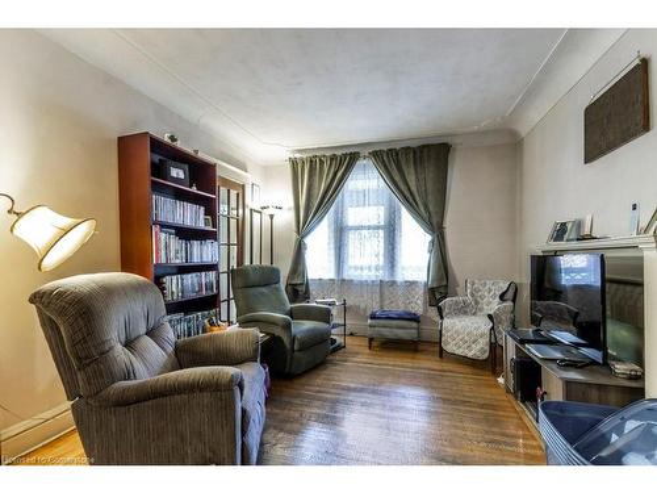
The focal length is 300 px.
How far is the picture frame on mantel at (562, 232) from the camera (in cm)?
246.2
